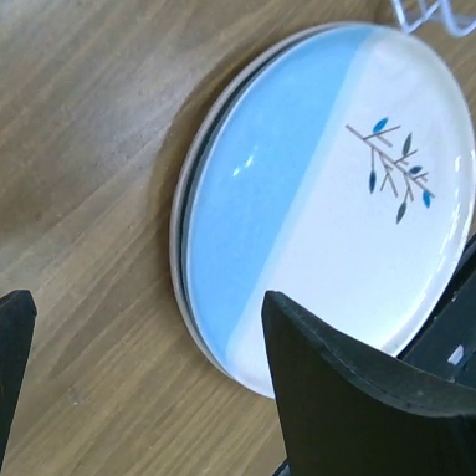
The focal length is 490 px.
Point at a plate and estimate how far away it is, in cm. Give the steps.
Pixel: (331, 196)
Edge pixels: (228, 373), (428, 46)
Span in pixels = sqrt((428 - 228)^2 + (373 - 46)^2) = 383 px
Physical span: about 20.9 cm
Depth = focal length * physical span / span in pixels = 490 * 20.9 / 383 = 26.7 cm
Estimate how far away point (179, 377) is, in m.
0.272
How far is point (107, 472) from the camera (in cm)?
26.7
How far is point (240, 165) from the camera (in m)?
0.235
